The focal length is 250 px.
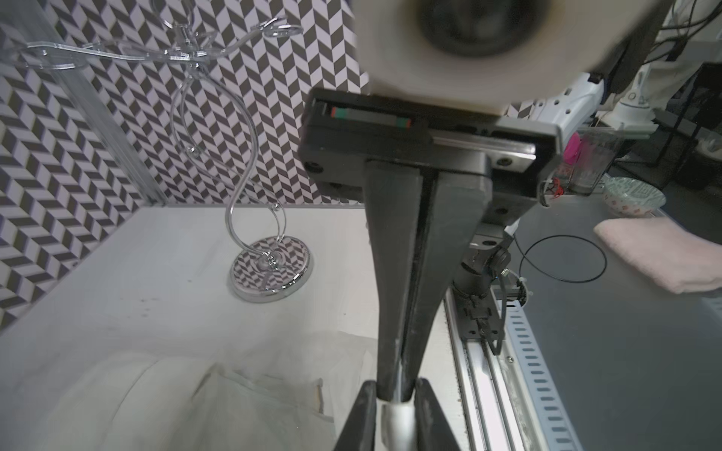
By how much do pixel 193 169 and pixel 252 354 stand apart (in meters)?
0.499

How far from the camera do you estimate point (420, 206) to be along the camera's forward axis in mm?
90

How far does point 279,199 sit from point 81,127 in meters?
0.394

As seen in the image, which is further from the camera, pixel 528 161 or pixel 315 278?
pixel 315 278

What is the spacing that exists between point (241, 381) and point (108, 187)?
0.558 metres

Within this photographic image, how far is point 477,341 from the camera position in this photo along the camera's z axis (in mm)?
380

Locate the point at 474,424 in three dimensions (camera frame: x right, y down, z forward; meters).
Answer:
(0.119, 0.217, 0.312)

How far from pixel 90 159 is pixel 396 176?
30.15 inches

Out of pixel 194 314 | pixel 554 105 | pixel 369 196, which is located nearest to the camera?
pixel 369 196

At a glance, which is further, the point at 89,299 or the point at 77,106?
the point at 77,106

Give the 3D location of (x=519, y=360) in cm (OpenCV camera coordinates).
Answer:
(20.6, 16.8, 36.7)

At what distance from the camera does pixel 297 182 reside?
644mm

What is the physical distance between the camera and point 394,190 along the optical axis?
85 mm

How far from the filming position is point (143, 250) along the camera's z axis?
507 mm

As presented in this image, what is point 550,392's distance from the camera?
1.109ft

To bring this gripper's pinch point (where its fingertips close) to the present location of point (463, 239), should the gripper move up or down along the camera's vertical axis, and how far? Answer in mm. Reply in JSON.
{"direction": "up", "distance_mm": 50}

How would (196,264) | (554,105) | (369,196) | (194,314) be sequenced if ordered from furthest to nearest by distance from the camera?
(196,264), (194,314), (554,105), (369,196)

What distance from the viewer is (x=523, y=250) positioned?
1.680 ft

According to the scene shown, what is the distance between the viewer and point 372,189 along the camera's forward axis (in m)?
0.086

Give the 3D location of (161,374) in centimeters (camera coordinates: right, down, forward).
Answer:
(-27.5, 16.4, 31.9)

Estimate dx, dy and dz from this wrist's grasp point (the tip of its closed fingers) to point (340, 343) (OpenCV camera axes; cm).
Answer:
(-5.5, 10.0, 28.4)

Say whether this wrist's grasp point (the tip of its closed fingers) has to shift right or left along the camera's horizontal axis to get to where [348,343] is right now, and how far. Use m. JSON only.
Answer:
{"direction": "left", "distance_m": 0.043}

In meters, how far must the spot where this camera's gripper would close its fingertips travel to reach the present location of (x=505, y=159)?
0.093

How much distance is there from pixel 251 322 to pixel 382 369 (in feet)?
1.260

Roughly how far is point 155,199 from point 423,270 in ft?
2.710

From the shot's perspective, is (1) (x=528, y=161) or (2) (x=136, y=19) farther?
(2) (x=136, y=19)

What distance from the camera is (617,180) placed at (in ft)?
2.022
